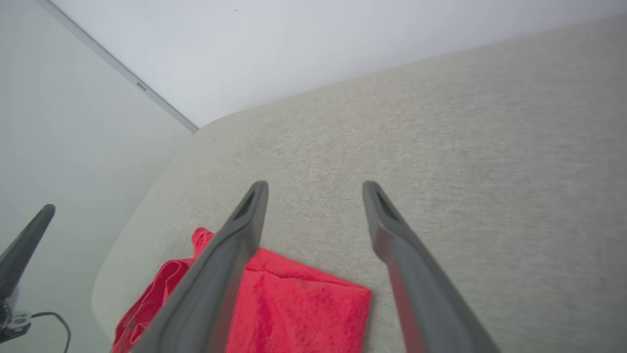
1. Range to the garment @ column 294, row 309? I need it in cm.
The camera is 18.5cm from the garment @ column 294, row 309.
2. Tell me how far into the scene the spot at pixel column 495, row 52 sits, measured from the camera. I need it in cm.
It's 27.4cm away.
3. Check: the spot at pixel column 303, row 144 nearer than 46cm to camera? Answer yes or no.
yes
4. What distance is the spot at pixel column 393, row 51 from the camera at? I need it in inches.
19.5in from the camera.
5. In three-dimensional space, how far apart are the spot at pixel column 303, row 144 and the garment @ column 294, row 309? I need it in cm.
The distance is about 21.5cm.
